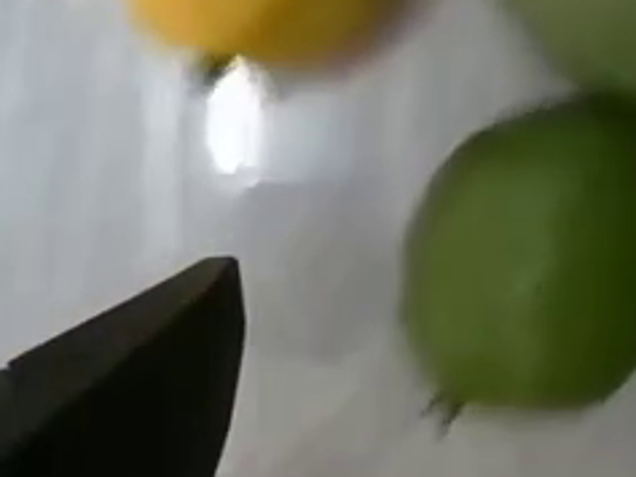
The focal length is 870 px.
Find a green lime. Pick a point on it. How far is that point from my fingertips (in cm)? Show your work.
Where the fingertips would meet: pixel (518, 302), depth ~ 11.0 cm
Green lime: pixel (543, 250), depth ~ 14.2 cm
Forward = object depth - fingertip depth = 14.2 - 11.0 = 3.2 cm
Right of the fingertips ~ 0.7 cm
Down from the fingertips ~ -0.3 cm
Straight-line distance = sqrt(forward**2 + right**2 + down**2) = sqrt(3.2**2 + 0.7**2 + (-0.3)**2) = 3.3 cm
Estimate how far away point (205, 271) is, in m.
0.10
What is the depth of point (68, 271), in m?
0.18
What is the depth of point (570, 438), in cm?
18.1
